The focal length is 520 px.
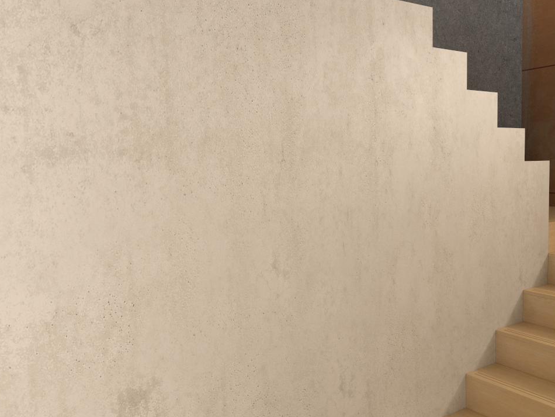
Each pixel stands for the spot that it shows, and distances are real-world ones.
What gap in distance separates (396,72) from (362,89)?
222 mm

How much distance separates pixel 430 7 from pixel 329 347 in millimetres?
1590

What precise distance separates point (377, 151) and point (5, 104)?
1434 mm

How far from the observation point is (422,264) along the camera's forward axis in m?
2.44

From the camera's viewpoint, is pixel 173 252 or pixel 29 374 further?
pixel 173 252

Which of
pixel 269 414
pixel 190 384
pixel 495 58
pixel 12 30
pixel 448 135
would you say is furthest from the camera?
pixel 495 58

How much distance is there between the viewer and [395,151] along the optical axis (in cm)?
230

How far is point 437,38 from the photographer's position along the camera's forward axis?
3.57m

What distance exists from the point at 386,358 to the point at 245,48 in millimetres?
1478

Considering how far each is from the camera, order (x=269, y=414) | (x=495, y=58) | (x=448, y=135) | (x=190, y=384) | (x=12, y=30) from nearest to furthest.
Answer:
1. (x=12, y=30)
2. (x=190, y=384)
3. (x=269, y=414)
4. (x=448, y=135)
5. (x=495, y=58)

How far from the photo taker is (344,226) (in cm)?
217

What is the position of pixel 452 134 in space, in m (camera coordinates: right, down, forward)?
(0.85, -0.36, 2.51)

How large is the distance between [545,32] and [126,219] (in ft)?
12.1

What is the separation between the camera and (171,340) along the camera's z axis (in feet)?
5.83

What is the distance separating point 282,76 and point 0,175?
3.36 feet

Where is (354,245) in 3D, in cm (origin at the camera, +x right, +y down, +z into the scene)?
(33, 16, 220)

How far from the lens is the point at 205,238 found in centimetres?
182

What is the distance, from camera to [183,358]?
1803 millimetres

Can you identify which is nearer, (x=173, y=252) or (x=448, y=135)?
(x=173, y=252)

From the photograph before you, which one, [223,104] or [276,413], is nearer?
[223,104]

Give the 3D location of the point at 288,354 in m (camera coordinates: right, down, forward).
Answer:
(0.05, 0.57, 2.05)

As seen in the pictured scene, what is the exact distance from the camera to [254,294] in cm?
195

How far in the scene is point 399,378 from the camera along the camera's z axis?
2.40 metres
